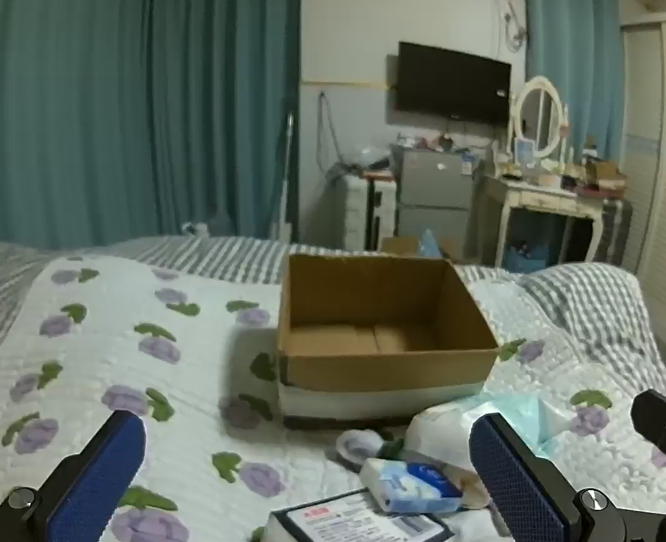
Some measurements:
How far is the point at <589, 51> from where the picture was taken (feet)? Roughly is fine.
6
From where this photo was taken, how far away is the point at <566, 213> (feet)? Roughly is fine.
6
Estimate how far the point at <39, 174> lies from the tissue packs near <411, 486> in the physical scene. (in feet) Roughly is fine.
5
